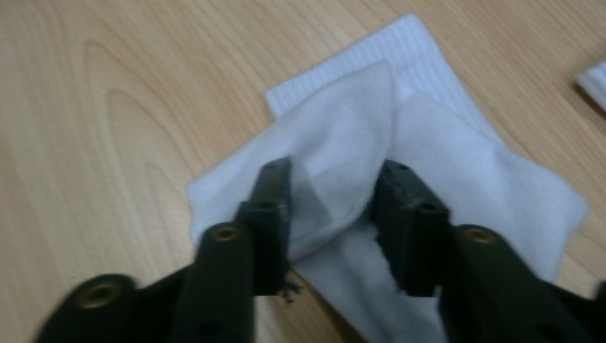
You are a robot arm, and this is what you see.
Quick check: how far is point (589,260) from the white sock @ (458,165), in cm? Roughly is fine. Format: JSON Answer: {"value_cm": 6}
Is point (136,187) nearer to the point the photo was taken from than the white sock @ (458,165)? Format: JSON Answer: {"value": false}
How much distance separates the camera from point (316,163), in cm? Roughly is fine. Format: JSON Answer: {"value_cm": 10}
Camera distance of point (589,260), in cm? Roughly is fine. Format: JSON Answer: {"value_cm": 11}
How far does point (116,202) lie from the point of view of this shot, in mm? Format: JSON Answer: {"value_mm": 119}
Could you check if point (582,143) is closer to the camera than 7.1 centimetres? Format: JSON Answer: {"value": false}
